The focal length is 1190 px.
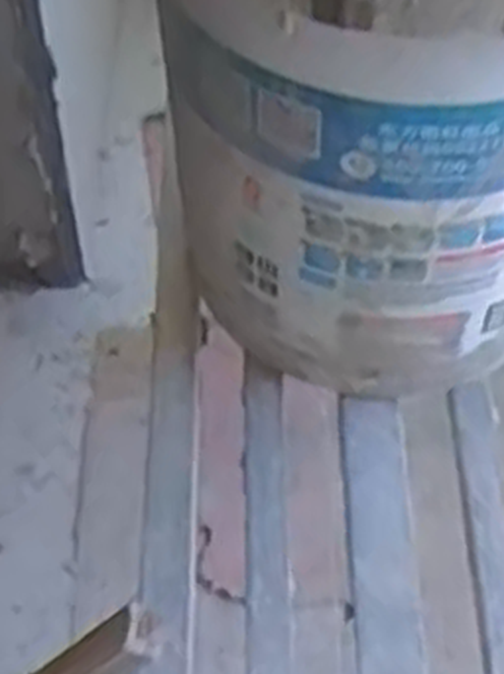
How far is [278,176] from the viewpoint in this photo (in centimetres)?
62.7

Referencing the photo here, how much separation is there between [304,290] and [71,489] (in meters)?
0.815

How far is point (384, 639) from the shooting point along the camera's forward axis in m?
0.675

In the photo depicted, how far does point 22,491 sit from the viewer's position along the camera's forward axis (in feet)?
4.733

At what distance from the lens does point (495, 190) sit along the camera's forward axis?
0.606 metres

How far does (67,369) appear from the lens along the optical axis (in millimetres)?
1560

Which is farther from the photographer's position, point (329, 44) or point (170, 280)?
point (170, 280)

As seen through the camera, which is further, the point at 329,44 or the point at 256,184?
the point at 256,184

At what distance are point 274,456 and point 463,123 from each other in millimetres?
269

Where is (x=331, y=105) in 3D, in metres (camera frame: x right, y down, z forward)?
(0.038, -0.111, 0.564)

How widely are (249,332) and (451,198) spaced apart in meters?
0.206

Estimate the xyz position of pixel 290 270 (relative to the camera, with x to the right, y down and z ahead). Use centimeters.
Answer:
(2.2, -3.8, 68.2)

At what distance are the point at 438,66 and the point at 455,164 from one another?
71 mm

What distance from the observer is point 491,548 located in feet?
2.308

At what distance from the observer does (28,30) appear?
54.32 inches

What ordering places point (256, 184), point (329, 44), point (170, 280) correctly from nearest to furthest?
point (329, 44) < point (256, 184) < point (170, 280)

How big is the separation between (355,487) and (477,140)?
24.9 cm

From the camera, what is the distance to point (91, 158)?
1.731 m

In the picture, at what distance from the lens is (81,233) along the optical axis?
66.07 inches

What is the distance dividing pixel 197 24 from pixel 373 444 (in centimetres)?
30.0

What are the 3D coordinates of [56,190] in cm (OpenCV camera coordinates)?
(-25.2, -19.0, 154.8)

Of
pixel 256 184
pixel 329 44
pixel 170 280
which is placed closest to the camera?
pixel 329 44
